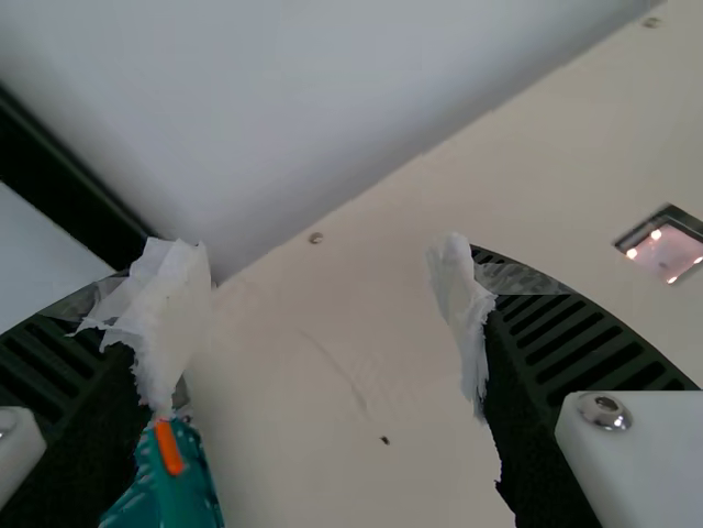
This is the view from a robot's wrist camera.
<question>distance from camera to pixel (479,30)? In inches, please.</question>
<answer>17.7 in</answer>
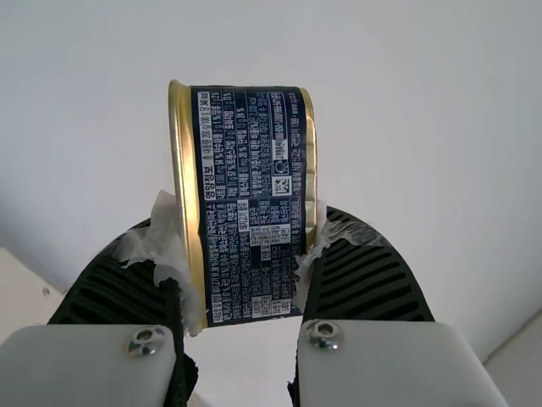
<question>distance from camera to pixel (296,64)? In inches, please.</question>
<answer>20.5 in</answer>
